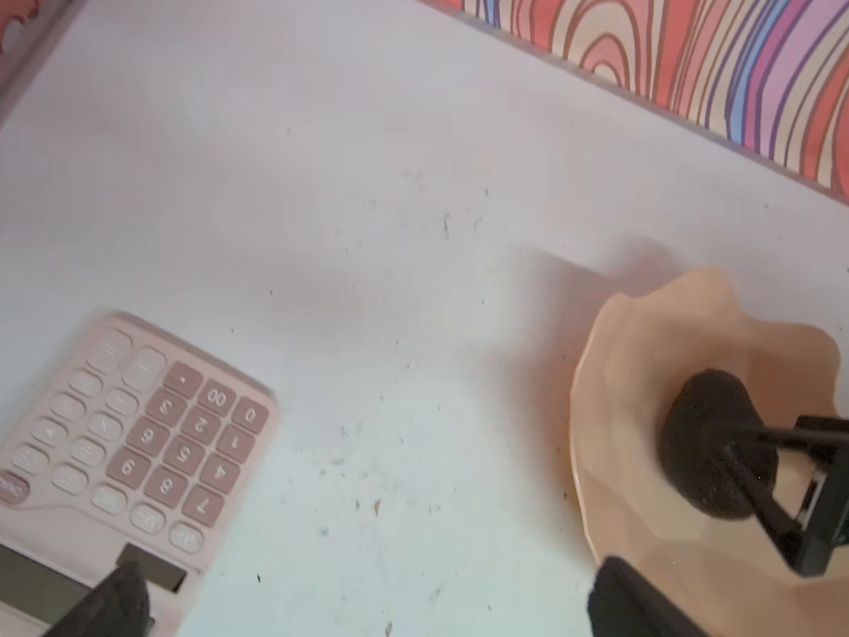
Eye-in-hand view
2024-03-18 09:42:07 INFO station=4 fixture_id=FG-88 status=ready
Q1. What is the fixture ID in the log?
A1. FG-88

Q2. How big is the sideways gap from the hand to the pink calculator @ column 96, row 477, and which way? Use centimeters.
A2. Left: 13.7 cm

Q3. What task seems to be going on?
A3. A dark, rounded object seems to be being picked up from or placed into a peach bowl.

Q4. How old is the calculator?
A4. I can't tell the calculator's age from a photo.

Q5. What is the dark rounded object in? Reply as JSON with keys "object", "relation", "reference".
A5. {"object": "dark rounded object", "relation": "in", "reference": "peach wavy-edged bowl"}

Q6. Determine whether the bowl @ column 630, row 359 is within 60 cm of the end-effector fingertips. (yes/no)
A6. Yes

